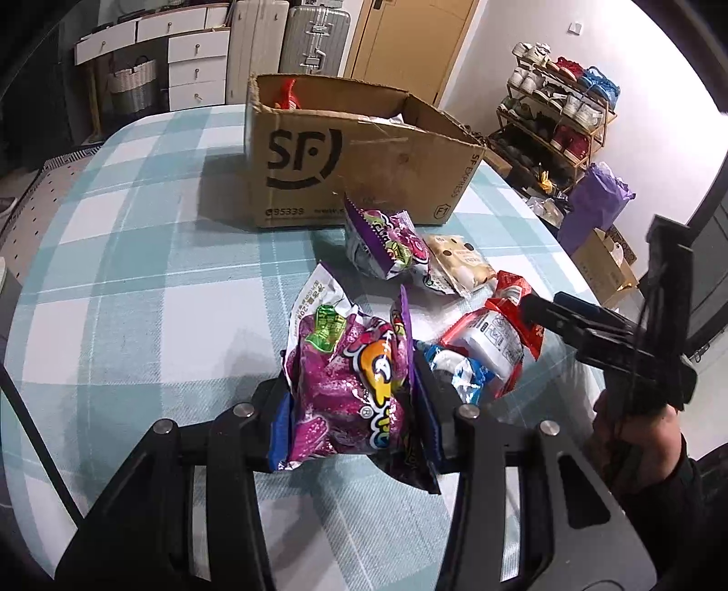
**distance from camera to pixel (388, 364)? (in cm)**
9.7

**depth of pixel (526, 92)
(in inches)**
52.2

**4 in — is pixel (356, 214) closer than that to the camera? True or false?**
False

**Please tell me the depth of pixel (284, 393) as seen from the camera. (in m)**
0.090

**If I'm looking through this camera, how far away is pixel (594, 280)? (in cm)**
117.4

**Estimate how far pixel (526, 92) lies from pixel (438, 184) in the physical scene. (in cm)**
194.5

